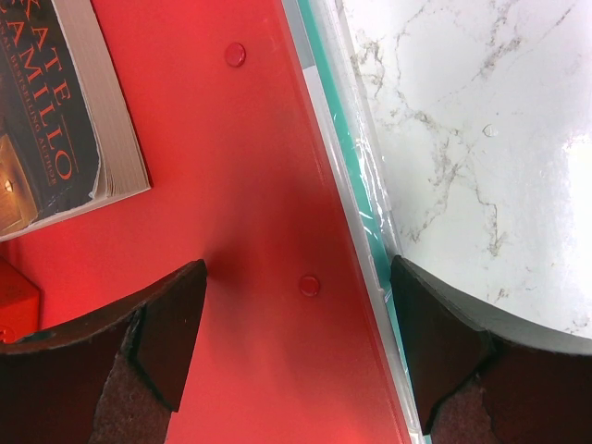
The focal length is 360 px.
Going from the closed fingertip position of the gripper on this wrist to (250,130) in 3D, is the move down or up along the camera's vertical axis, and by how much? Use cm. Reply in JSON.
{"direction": "up", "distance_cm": 5.6}

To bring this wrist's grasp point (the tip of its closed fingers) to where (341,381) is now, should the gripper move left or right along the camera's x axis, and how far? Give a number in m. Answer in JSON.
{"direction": "right", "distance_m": 0.019}

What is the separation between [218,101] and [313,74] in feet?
0.131

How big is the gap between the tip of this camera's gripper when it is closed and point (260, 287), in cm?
2.0

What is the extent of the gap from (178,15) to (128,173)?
0.222 ft

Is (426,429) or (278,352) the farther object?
(278,352)

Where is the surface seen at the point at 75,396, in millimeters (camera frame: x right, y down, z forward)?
(-40, 31, 64)

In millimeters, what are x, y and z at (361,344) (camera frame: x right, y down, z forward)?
(25, 50, 149)

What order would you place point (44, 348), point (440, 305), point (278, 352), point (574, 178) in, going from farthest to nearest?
1. point (278, 352)
2. point (574, 178)
3. point (440, 305)
4. point (44, 348)

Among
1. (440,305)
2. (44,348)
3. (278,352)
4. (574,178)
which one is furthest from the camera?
(278,352)

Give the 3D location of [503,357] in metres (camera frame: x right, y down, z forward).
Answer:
(0.038, 0.025, 0.067)

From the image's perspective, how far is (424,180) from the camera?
0.151 meters

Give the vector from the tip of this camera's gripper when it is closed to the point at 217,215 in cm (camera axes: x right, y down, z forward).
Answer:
(-3.5, -2.2, 0.9)

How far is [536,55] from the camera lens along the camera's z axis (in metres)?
0.131

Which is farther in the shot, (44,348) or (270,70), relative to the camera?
(270,70)

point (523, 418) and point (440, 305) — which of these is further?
point (440, 305)

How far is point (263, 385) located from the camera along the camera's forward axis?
0.550 ft

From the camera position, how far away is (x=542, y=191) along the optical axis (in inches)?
5.44

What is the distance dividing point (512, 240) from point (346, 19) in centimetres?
11.2

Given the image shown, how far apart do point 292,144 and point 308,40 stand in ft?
0.133

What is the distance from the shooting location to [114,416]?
77 mm

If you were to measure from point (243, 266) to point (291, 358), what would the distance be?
0.150 feet

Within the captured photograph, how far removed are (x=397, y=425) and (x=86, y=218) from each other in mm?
177

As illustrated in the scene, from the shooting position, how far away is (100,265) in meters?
0.187

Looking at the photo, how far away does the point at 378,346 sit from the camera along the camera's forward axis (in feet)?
0.483

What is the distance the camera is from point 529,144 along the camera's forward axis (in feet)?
0.448

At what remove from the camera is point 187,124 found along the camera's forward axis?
154mm
